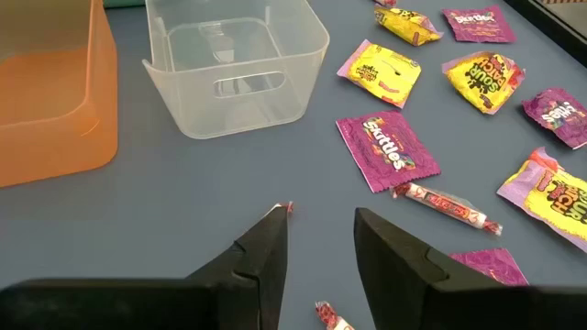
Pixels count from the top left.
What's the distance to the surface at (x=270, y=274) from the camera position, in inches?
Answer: about 2.7 inches
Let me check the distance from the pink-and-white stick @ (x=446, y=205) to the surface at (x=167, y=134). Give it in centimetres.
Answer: about 24.7 centimetres
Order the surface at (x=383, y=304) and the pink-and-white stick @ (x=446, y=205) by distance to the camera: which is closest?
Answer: the surface at (x=383, y=304)
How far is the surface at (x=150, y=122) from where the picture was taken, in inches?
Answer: about 10.8 inches
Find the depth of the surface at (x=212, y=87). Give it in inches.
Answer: about 8.5 inches
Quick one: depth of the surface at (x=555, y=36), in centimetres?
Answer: about 40.5 centimetres
